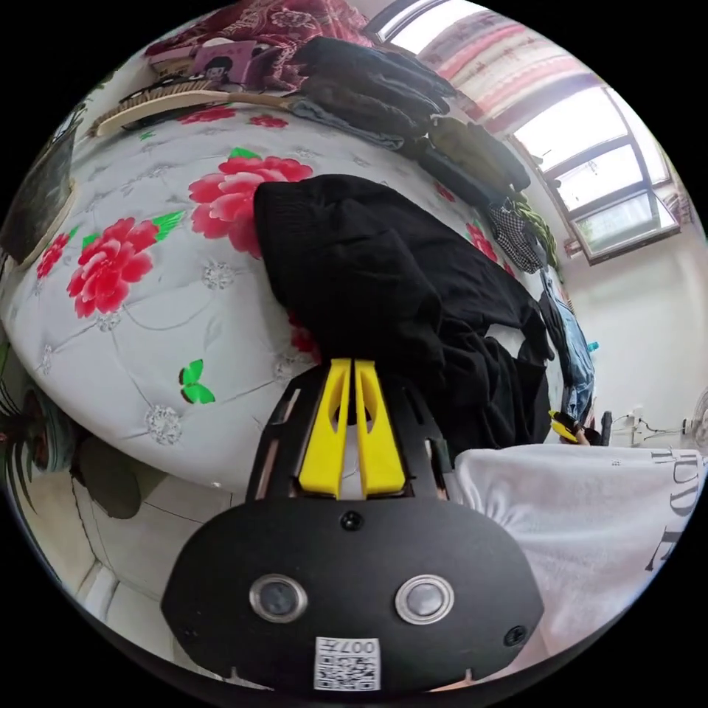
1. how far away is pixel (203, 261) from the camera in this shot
18 cm.
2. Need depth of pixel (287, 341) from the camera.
20 cm.
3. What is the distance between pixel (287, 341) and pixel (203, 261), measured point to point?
13 cm.
